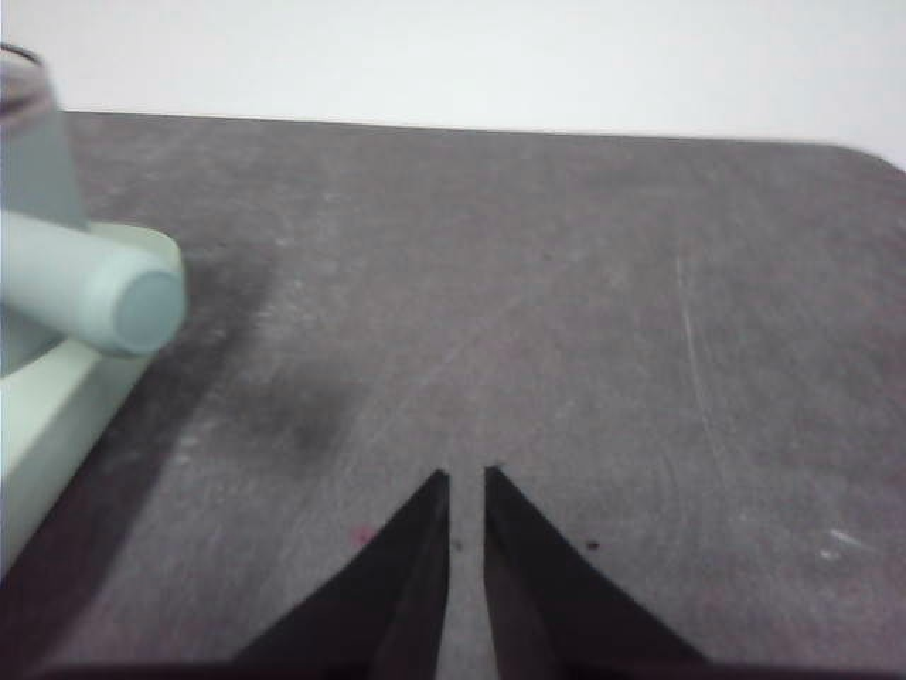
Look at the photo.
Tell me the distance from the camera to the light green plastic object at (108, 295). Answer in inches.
6.7 in
